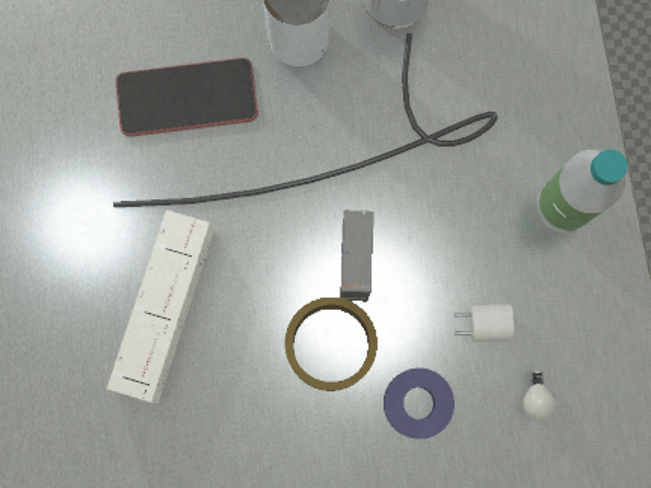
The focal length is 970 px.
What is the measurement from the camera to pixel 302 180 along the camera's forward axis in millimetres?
1028

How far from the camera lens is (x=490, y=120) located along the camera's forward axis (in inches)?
41.04

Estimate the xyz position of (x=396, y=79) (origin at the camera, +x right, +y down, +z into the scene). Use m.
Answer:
(0.077, -0.178, 1.054)

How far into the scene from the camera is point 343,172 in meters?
1.032

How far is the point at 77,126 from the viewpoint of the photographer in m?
1.044

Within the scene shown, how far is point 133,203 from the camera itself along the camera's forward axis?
1023mm

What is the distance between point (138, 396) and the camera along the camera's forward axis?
95.4 centimetres

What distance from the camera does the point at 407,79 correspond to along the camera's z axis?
3.440 feet

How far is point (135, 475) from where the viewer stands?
3.222 ft

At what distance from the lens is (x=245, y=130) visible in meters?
1.044

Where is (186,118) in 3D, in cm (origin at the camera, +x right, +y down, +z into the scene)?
(-14.8, -13.3, 103.7)

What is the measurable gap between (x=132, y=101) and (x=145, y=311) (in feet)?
0.760

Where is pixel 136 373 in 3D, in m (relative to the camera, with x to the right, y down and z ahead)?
(-0.185, 0.127, 0.958)

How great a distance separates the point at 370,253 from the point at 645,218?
1.171 m
